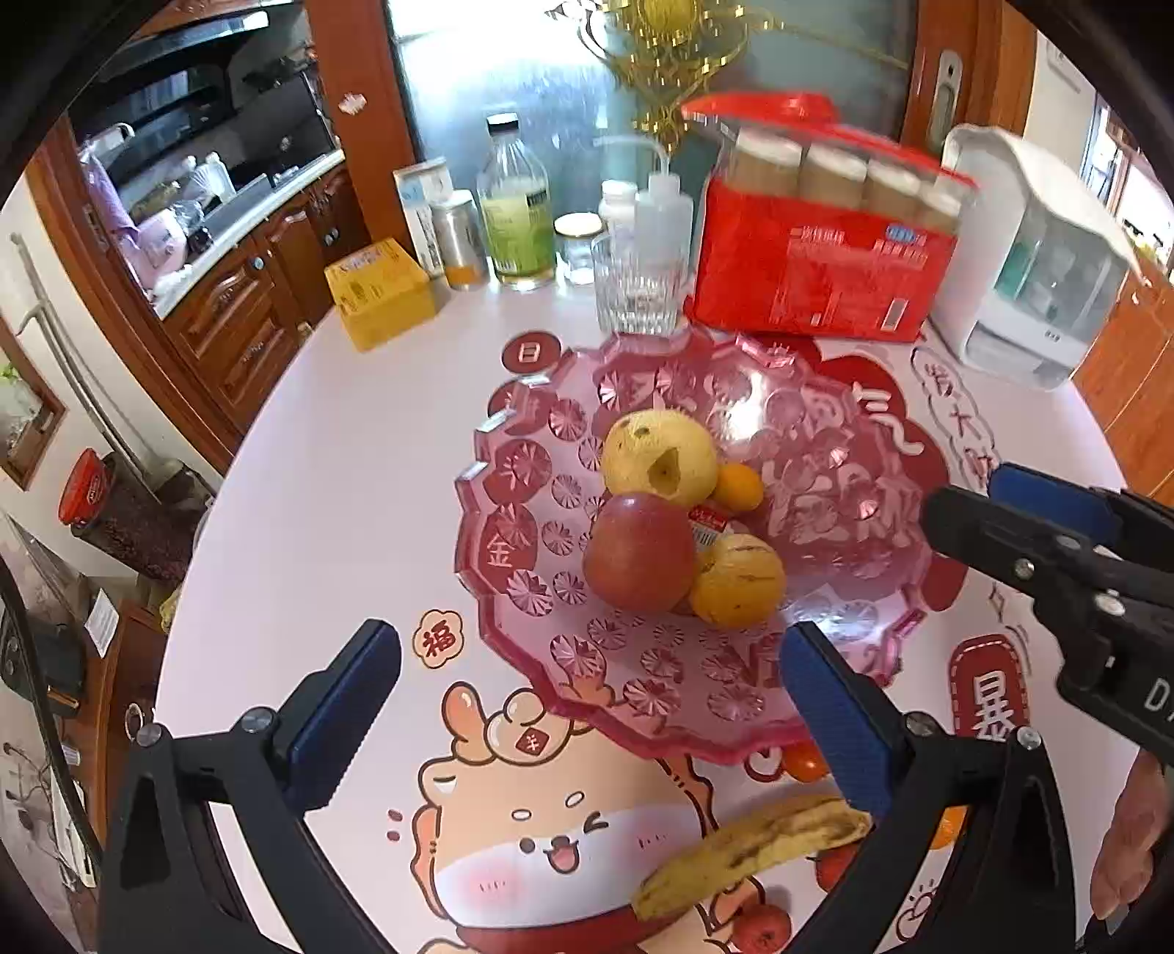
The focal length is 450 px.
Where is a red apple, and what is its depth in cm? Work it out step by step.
Position in the image: (638, 551)
Edge pixels: (618, 609), (668, 501)
Apparent size = √((668 − 618)² + (609 − 501)²) = 119 px
True size ≈ 6.2 cm
Distance = focal length × true size / apparent size = 450 × 6.2 / 119 = 23.4 cm
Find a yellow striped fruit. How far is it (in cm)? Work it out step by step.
Position in the image: (737, 580)
Edge pixels: (726, 630), (756, 537)
Apparent size = √((756 − 726)² + (630 − 537)²) = 98 px
True size ≈ 5.3 cm
Distance = focal length × true size / apparent size = 450 × 5.3 / 98 = 24.3 cm
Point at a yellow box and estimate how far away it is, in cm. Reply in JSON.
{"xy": [381, 293], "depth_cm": 41.3}
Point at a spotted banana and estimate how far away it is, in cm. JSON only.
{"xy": [740, 855], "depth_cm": 16.3}
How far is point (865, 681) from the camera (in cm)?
7.6
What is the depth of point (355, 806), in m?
0.207
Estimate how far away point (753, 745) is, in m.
0.165
